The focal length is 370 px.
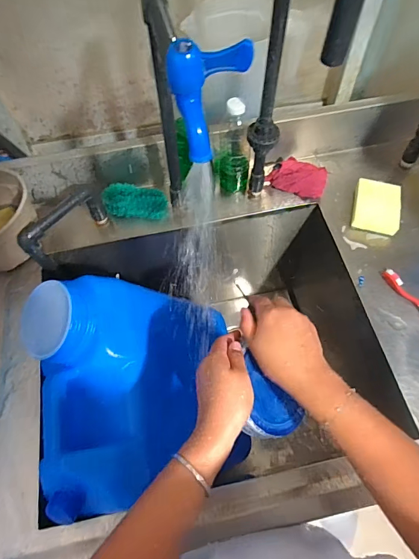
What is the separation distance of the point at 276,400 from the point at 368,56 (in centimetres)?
65.3

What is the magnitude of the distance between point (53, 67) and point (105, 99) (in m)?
0.099

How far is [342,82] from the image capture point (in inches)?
28.97

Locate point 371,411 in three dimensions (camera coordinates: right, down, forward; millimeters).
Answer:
(162, 132, 372)

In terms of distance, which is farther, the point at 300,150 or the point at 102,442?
the point at 300,150

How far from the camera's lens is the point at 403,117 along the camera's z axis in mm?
842

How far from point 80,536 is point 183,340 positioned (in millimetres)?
292

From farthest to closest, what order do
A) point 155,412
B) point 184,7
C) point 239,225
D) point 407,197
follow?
point 239,225 → point 407,197 → point 184,7 → point 155,412

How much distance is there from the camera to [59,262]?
699mm

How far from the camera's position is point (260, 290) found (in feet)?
3.358

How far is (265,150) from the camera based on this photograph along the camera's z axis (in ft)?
2.009

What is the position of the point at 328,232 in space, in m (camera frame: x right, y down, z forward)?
(0.219, -0.087, 0.682)

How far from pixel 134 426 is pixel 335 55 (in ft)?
1.563

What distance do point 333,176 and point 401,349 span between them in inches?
13.90

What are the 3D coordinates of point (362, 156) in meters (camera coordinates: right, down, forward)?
(0.315, -0.252, 0.766)

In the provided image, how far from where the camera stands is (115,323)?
545 millimetres

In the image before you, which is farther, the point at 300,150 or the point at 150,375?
the point at 300,150

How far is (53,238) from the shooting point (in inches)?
27.87

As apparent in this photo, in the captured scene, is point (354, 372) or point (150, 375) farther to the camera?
point (354, 372)

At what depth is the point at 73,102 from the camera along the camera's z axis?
716 millimetres

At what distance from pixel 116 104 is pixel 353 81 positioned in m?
0.470

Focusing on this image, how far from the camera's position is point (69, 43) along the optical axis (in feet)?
2.077

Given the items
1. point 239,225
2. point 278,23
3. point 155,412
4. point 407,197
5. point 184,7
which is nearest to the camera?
point 278,23
